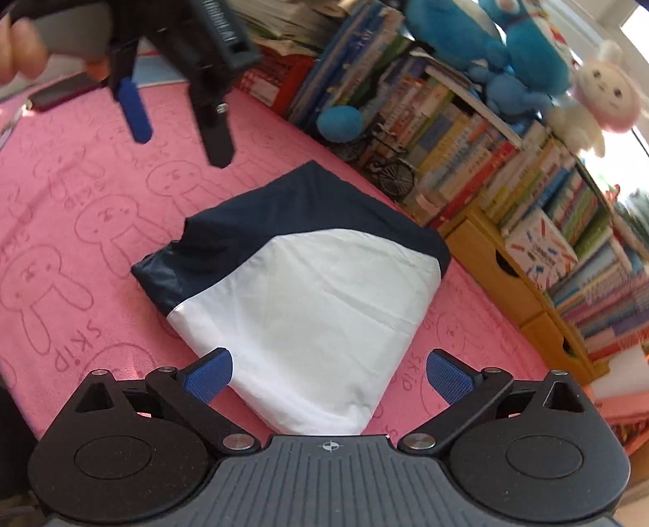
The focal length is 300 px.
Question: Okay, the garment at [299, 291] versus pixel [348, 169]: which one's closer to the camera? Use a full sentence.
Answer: Of the garment at [299, 291] and pixel [348, 169], the camera is closer to the garment at [299, 291].

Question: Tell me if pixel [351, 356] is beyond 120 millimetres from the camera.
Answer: yes

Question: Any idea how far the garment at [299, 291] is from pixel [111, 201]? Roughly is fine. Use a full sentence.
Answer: The direct distance between the garment at [299, 291] and pixel [111, 201] works out to 222 millimetres.

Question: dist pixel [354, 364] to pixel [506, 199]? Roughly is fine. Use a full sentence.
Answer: In the real scene, pixel [354, 364] and pixel [506, 199] are separated by 459 millimetres, point to point.

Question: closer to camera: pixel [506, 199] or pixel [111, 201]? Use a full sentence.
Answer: In this photo, of pixel [506, 199] and pixel [111, 201], the one closer to the camera is pixel [111, 201].

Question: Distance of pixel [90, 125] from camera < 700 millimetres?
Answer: yes

